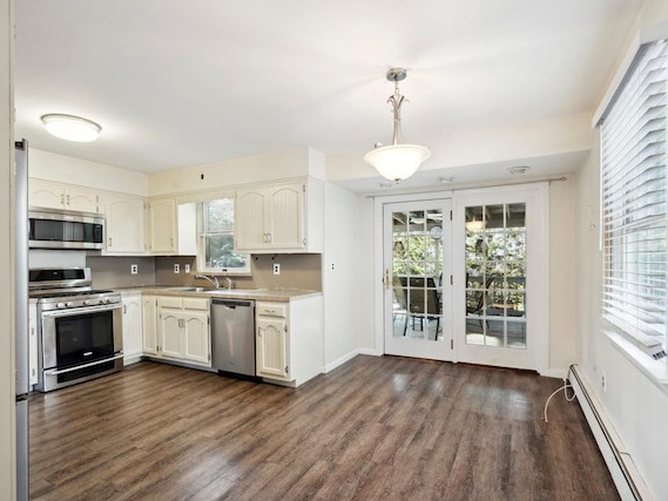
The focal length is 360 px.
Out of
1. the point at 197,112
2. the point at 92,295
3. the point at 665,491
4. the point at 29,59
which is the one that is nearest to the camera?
the point at 665,491

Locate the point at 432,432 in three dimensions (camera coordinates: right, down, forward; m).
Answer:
(0.71, 1.31, 2.55)

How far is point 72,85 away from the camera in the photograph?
7.92ft

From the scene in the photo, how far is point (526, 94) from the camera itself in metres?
2.50

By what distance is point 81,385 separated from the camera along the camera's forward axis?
3648 millimetres

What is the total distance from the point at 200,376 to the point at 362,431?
2.12 metres

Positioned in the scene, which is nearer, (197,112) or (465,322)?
(197,112)

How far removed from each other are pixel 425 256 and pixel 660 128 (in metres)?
2.95

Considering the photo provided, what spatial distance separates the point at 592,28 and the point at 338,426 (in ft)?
9.53

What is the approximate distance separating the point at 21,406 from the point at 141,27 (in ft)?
5.97

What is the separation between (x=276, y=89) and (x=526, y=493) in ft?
9.40

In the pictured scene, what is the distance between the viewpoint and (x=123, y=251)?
182 inches

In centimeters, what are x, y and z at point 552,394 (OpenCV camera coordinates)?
(188, 124, 301)

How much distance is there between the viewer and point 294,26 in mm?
1807

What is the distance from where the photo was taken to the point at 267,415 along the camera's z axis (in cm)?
289

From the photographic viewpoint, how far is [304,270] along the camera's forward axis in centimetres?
417

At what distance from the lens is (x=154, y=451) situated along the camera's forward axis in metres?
2.38

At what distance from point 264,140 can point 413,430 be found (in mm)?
2865

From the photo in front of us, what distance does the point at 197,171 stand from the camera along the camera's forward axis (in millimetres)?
4481

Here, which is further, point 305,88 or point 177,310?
point 177,310

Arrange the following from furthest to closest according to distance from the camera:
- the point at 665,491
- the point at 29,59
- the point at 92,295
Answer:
the point at 92,295 > the point at 29,59 > the point at 665,491

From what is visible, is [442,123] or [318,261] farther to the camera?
[318,261]

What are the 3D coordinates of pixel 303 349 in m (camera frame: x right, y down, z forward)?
(-0.31, 1.00, 3.63)
